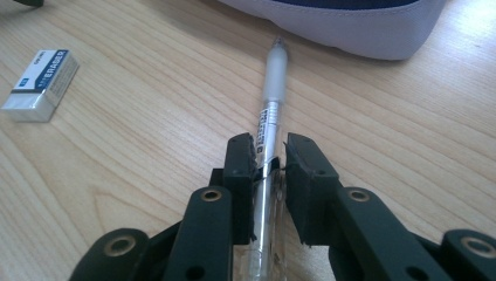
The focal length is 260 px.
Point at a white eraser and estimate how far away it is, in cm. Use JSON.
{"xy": [36, 94], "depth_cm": 12.5}
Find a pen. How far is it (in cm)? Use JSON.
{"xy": [259, 254], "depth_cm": 7.7}
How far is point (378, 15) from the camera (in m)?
0.12
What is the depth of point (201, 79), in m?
0.14
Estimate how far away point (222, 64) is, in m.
0.15
